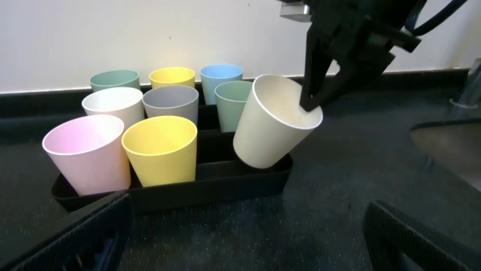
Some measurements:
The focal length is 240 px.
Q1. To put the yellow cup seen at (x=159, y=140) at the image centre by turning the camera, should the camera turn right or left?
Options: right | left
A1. left

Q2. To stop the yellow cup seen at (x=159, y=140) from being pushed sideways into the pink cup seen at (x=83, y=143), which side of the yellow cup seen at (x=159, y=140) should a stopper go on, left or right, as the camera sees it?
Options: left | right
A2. left

